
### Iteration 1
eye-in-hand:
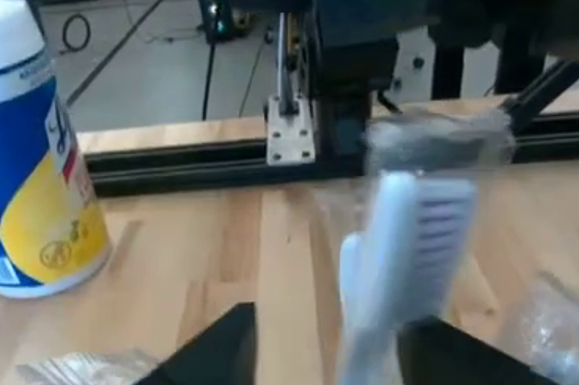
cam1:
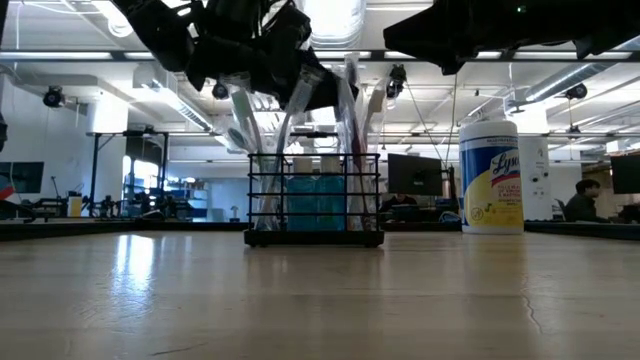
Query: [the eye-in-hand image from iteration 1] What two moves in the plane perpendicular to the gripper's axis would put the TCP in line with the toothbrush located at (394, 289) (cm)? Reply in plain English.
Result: Just 1.3 cm to the right and 0.9 cm up.

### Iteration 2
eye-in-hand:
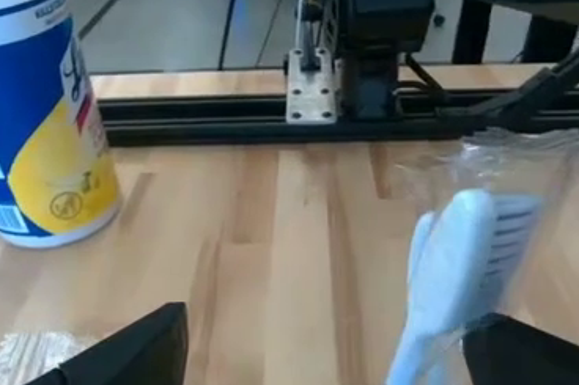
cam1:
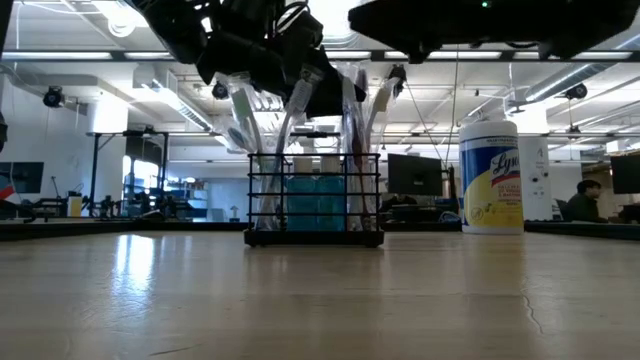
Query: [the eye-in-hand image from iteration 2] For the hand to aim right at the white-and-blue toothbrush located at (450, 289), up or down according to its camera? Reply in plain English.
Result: Move up in the image.
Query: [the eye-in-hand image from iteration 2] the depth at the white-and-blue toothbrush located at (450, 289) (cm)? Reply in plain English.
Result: Depth: 9.7 cm.
